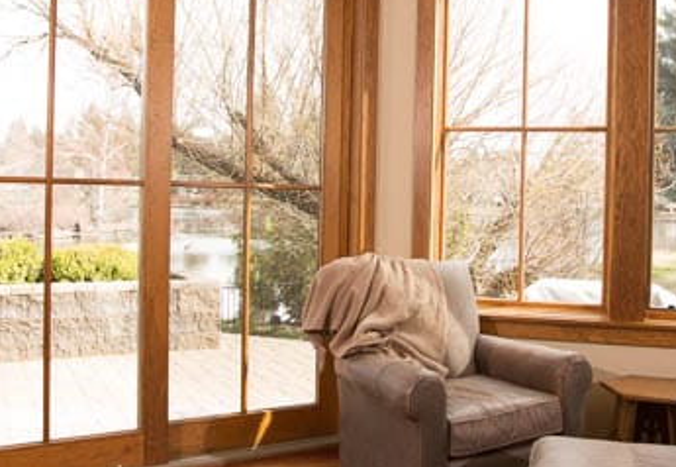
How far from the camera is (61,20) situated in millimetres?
3271

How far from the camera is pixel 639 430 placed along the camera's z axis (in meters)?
3.18

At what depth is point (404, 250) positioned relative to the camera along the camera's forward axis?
380 cm

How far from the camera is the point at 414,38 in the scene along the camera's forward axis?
377 cm

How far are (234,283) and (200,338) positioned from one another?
0.93ft

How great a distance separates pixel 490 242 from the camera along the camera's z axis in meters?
3.78

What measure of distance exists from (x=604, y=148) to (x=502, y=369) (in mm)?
1194

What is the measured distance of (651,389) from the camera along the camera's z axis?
9.97ft

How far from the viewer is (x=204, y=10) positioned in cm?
354

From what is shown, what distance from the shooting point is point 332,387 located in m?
3.87

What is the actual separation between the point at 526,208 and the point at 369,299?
1078mm

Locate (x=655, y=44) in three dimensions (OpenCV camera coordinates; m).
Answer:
(1.49, -0.89, 3.44)

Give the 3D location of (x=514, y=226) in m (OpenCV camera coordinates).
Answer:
(0.88, -0.04, 3.73)

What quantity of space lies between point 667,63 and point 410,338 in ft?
5.84

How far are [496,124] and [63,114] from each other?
6.37 ft

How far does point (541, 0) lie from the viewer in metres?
3.65

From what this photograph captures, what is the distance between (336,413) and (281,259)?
81 centimetres

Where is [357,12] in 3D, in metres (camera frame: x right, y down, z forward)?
(0.11, -1.09, 3.79)
